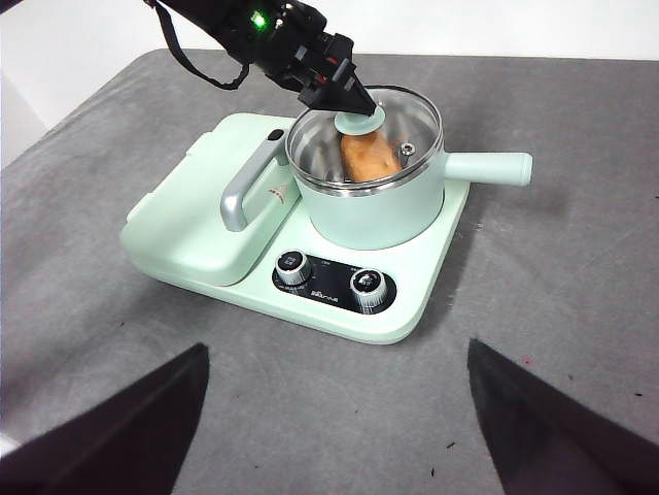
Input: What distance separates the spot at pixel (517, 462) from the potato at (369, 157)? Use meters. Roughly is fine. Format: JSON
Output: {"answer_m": 0.38}
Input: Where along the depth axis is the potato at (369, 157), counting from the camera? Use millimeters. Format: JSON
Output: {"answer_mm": 452}
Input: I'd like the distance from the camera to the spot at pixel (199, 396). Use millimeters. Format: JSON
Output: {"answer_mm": 115}
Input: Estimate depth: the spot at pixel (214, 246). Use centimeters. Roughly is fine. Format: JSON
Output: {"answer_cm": 48}
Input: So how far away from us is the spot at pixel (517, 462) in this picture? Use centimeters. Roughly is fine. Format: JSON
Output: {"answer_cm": 10}
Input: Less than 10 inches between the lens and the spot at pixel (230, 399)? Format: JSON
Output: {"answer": false}
